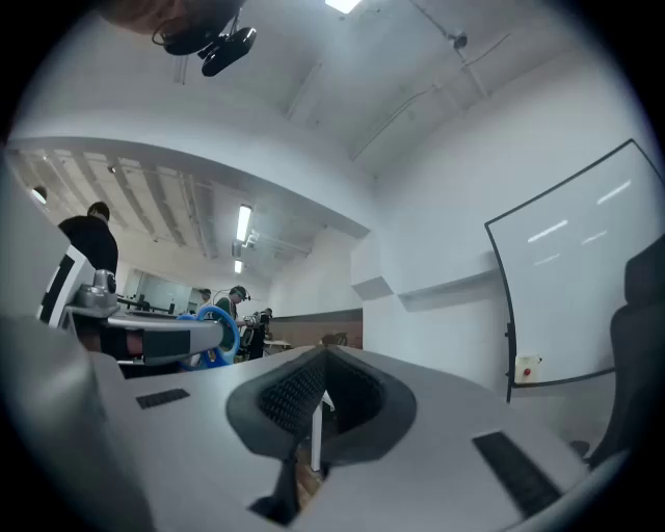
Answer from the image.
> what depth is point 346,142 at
approx. 1.77 m
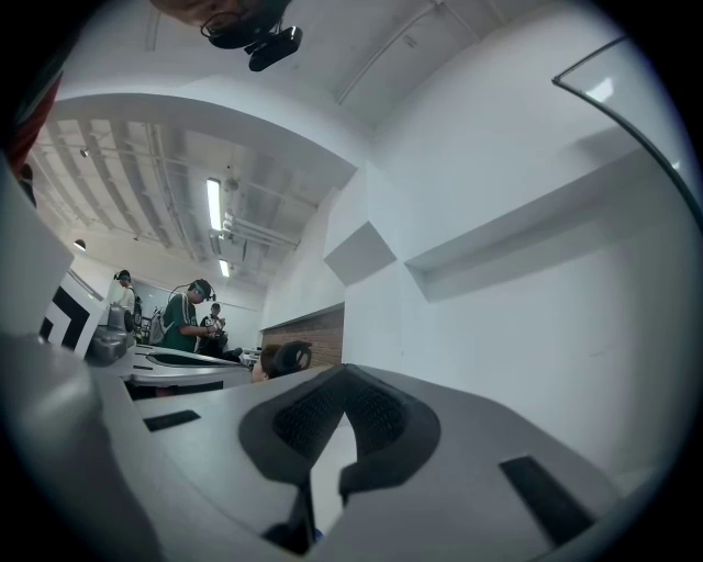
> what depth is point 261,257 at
approx. 3.93 m
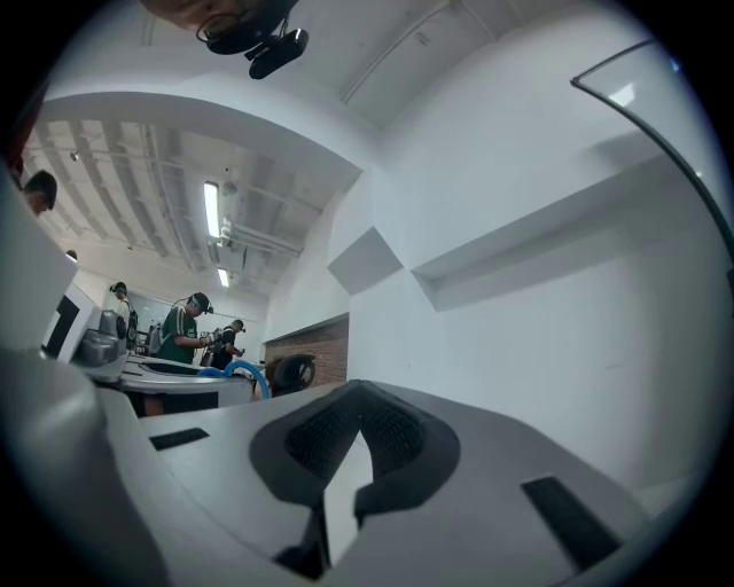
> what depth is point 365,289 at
approx. 0.86 m
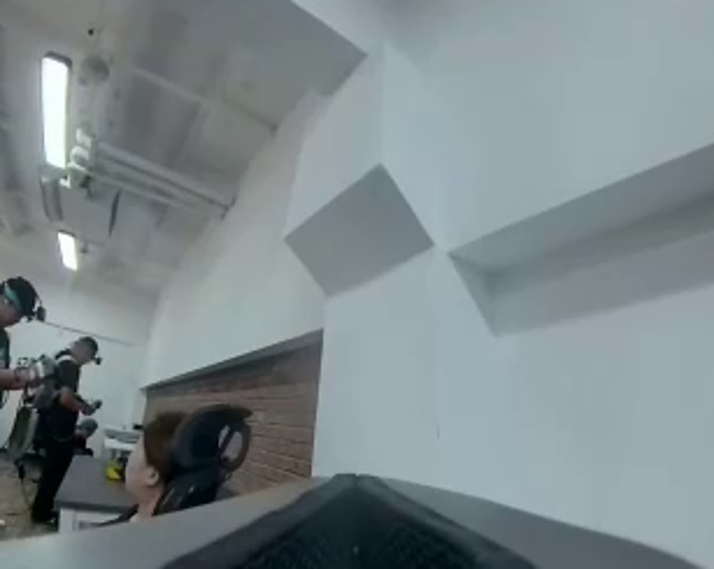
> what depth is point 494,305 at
approx. 0.76 m
